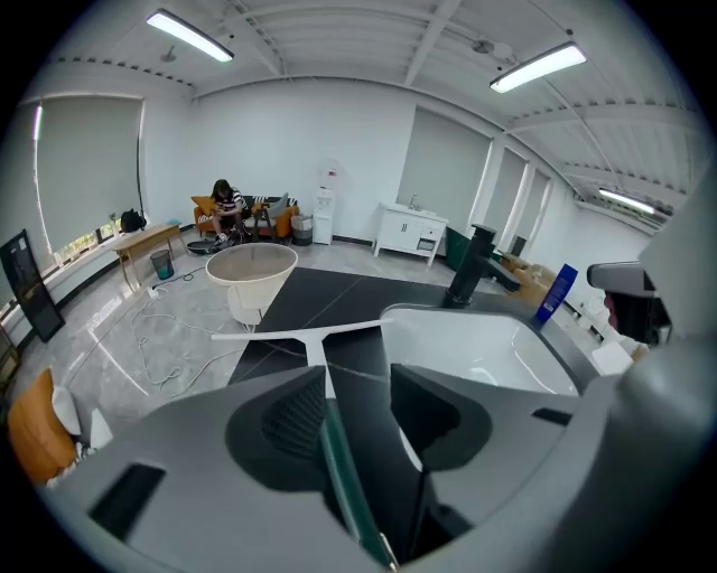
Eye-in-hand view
Q: Point to a handle.
A: [316, 356]
Q: So how far away from us is pixel [438, 234] in this picture? Roughly is fine. Write numbers in words.
A: two hundred thirty-seven centimetres
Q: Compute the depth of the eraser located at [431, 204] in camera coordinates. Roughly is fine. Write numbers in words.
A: not visible
Q: How far away from the viewer does pixel [272, 326] sit? Roughly is fine. Write numbers in words.
A: twenty-two centimetres
